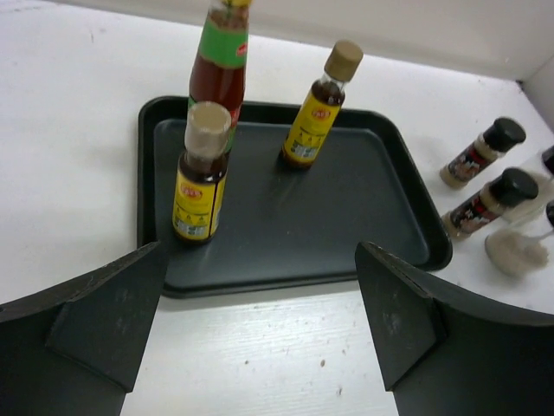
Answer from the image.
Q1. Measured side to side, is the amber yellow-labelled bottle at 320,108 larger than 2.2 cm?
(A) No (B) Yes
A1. (B) Yes

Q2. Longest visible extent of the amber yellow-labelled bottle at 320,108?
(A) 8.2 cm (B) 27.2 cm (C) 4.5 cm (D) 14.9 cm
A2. (D) 14.9 cm

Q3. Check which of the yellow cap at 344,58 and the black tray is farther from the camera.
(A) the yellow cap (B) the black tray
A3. (B) the black tray

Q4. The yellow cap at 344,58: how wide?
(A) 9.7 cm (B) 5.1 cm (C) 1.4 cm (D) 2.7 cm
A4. (D) 2.7 cm

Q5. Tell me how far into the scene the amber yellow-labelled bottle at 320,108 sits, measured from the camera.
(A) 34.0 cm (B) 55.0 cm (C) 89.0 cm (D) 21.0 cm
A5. (A) 34.0 cm

